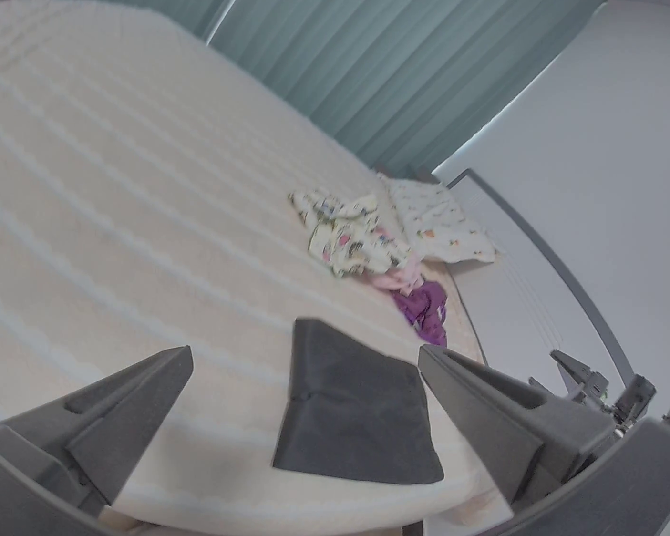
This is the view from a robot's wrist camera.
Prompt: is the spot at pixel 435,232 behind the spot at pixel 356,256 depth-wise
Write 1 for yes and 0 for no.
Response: 1

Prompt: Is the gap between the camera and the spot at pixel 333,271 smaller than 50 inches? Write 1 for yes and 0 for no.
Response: 1

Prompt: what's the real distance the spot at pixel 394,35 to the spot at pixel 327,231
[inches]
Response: 56.7

